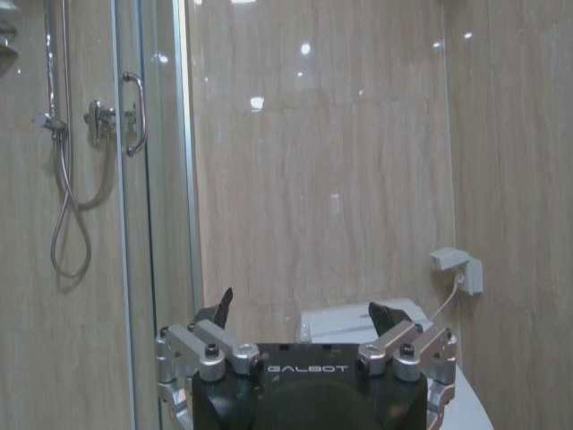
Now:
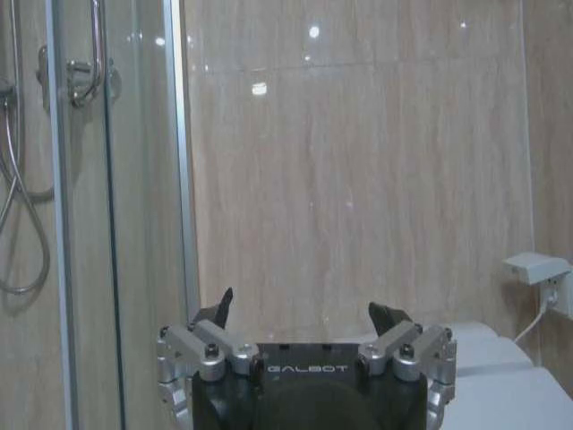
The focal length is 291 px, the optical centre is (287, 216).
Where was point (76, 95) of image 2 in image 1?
[130, 149]
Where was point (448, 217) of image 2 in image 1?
[389, 221]
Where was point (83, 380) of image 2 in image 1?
[136, 317]
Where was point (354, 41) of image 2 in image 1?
[318, 88]
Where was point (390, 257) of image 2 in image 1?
[346, 251]
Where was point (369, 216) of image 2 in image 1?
[329, 220]
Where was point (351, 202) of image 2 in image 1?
[316, 209]
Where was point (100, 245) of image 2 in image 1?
[144, 238]
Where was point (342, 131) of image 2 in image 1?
[309, 156]
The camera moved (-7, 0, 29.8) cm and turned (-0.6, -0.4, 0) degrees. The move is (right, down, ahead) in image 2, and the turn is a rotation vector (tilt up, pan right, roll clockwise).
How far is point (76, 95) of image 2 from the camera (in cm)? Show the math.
Match in image 1: (130, 149)
Lens distortion: small, but non-square pixels can throw off triangulation
Depth ≈ 43.1 cm
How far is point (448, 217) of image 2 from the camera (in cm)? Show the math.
Match in image 1: (389, 221)
Lens distortion: small
With the camera's turn undone = (389, 221) rotated by (0.6, 0.4, 0) degrees = (391, 218)
Disparity in x = 391 − 448 = -57 px
Pixels from centre = 391 − 287 = 104 px
Depth = (focal length × move right − pixels from centre × move ahead) / disparity = (291 × (-7) − 104 × 29.8) / (-57) = (-2037 − 3099.2) / (-57) = -5136.2 / (-57) = 90.1 cm
